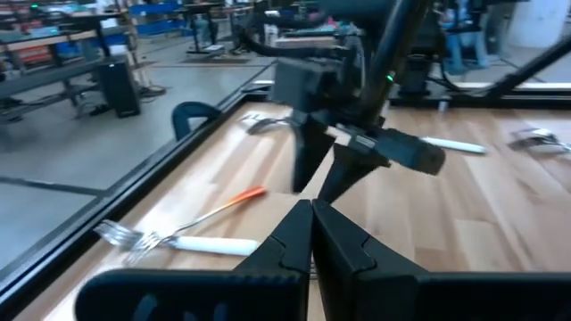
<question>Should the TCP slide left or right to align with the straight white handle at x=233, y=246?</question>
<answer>left</answer>
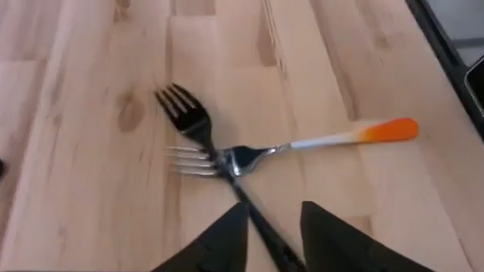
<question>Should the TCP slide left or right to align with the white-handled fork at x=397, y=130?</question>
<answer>right</answer>
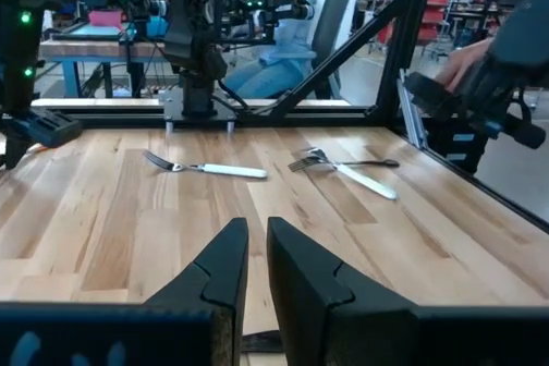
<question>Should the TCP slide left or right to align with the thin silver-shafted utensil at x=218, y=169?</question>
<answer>left</answer>
